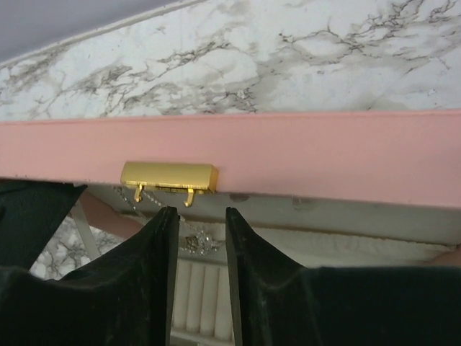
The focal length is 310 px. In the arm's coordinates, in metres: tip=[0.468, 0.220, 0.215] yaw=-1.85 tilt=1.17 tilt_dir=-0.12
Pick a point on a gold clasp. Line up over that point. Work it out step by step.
Gold clasp: pixel (169, 175)
Going straight down, the gripper lands at: (201, 214)
Offset right in the image: about 0.012 m (as if seen from straight overhead; perspective puts the point's pixel left of the landing spot)
Offset up in the image: about 0.005 m
Image right, in the arm's axes = (cos(yaw), sin(yaw)) = (cos(-1.85), sin(-1.85)) = (-0.276, -0.961)
Image up, in the arm's axes = (-sin(yaw), cos(yaw)) = (0.961, -0.276)
Move = offset right * image right + offset up * image up = 0.012 * (-0.276, -0.961) + 0.005 * (0.961, -0.276) = (0.001, -0.013) m
Target = tip + move = (0.468, 0.220) + (0.001, -0.013) = (0.469, 0.207) m
Length of the move = sqrt(0.001^2 + (-0.013)^2) = 0.013 m
Lined up before the move (within 0.02 m)? 0.013 < 0.02, so yes
